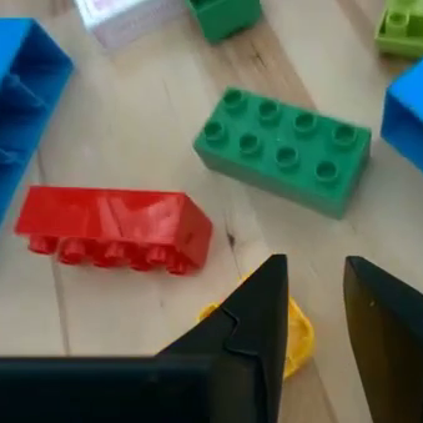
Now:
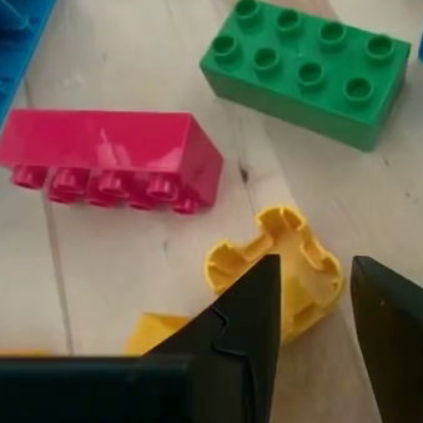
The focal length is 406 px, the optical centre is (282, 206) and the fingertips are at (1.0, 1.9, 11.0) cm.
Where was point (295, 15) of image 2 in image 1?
[274, 105]
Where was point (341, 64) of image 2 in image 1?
[312, 149]
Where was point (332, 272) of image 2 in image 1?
[305, 330]
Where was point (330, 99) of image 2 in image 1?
[303, 178]
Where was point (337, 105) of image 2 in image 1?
[309, 184]
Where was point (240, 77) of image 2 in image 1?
[227, 157]
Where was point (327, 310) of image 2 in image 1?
[301, 363]
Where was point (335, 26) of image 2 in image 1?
[307, 116]
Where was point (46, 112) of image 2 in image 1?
[58, 189]
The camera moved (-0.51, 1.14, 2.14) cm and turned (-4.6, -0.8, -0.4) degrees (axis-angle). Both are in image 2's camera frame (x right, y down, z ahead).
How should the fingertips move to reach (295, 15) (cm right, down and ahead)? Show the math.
Same point in image 1: (274, 105)
Lens distortion: small
Without the rotation = (274, 105) rotated by (4.6, 0.8, 0.4) degrees = (280, 70)
Disparity in y = 70 − 15 = 55 px
Pixels from centre = 70 − 206 = -136 px
Depth = (focal length × move down − pixels from centre × move ahead) / disparity = (406 × 1.14 − (-136) × 2.14) / 55 = (462.84 − (-291.04)) / 55 = 753.88 / 55 = 13.7 cm
Right of the camera = (x − centre x) × depth / focal length = (295 − 282) × 13.7 / 406 = 0.4 cm
Down from the camera = (y − centre y) × depth / focal length = (15 − 206) × 13.7 / 406 = -6.4 cm
From the fingertips = (right, down, depth) − fingertips = (0.4, -6.4, 13.7) − (1.0, 1.9, 11.0) = (-0.6, -8.3, 2.7) cm
Is that point where the fingertips would close? no
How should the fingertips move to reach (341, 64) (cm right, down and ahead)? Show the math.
Same point in image 1: (312, 149)
Lens distortion: small
Without the rotation = (312, 149) rotated by (4.6, 0.8, 0.4) degrees = (319, 115)
Disparity in y = 115 − 64 = 51 px
Pixels from centre = 115 − 206 = -91 px
Depth = (focal length × move down − pixels from centre × move ahead) / disparity = (406 × 1.14 − (-91) × 2.14) / 51 = (462.84 − (-194.74)) / 51 = 657.58 / 51 = 12.9 cm
Right of the camera = (x − centre x) × depth / focal length = (341 − 282) × 12.9 / 406 = 1.9 cm
Down from the camera = (y − centre y) × depth / focal length = (64 − 206) × 12.9 / 406 = -4.5 cm
From the fingertips = (right, down, depth) − fingertips = (1.9, -4.5, 12.9) − (1.0, 1.9, 11.0) = (0.9, -6.4, 1.9) cm
Is that point where the fingertips would close? no
